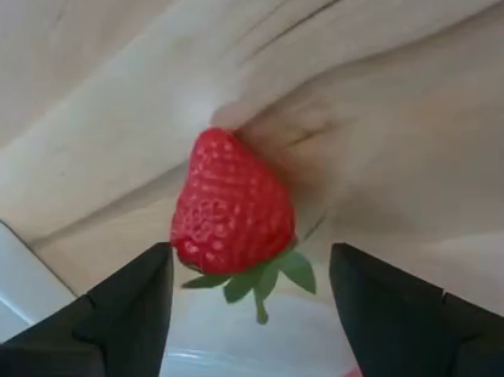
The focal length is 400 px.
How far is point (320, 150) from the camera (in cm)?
10.0
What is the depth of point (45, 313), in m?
0.19
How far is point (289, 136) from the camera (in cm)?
10.1
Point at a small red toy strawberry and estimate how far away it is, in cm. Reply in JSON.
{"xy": [233, 219], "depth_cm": 9.6}
